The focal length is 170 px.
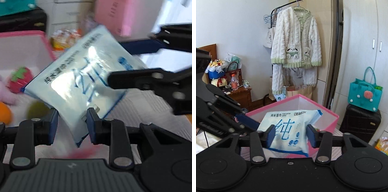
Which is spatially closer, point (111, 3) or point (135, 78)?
point (135, 78)

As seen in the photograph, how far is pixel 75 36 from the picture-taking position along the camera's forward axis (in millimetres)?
1342

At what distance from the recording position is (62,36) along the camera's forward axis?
1317 millimetres

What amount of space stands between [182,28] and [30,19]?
35.61 inches

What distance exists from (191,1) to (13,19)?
1094 mm

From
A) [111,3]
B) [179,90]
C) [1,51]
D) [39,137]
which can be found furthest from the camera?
[111,3]

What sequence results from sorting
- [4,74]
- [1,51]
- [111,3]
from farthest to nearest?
[111,3] > [4,74] > [1,51]

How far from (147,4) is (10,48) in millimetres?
852

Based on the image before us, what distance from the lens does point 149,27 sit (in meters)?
0.937

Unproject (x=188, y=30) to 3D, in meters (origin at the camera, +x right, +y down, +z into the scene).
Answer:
(0.115, -0.073, 0.176)

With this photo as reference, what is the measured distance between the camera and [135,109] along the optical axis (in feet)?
1.418

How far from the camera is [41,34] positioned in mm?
354

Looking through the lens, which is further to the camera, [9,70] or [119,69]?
[9,70]

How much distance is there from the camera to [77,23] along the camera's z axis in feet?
4.468

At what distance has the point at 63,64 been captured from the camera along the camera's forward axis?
6.64 inches

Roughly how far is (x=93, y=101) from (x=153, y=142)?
97mm

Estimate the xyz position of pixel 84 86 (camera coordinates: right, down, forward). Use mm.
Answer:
(-12, -9, 169)

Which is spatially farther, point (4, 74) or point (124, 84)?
point (4, 74)

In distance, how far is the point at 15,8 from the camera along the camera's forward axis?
79.5cm

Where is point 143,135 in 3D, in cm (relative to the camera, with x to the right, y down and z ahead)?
(2.6, 2.2, 9.1)

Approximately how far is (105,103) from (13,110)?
0.233m

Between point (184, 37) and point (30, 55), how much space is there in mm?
339

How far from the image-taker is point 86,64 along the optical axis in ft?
0.570
